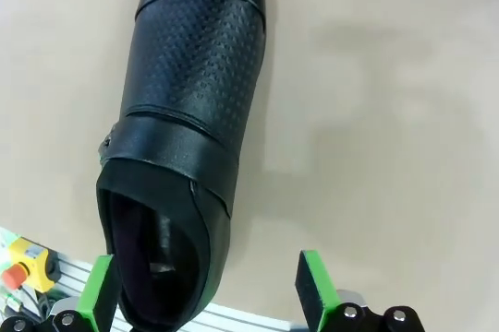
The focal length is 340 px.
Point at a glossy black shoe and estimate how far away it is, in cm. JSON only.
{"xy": [171, 149], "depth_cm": 15.3}
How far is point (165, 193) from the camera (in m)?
0.15
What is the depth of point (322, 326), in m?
0.09
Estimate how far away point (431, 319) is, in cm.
22.5
